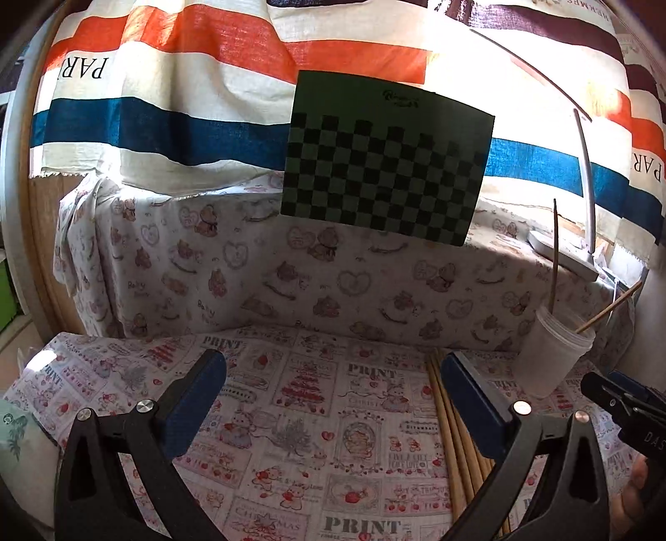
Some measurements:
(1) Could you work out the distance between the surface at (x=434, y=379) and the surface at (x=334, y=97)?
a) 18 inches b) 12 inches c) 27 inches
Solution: b
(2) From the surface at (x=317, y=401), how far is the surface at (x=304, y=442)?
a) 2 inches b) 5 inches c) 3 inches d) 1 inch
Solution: a
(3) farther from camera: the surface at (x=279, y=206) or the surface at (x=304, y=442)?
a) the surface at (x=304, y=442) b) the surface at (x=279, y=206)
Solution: b
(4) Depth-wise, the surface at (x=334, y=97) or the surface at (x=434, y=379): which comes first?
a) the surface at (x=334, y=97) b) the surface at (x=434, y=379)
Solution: a
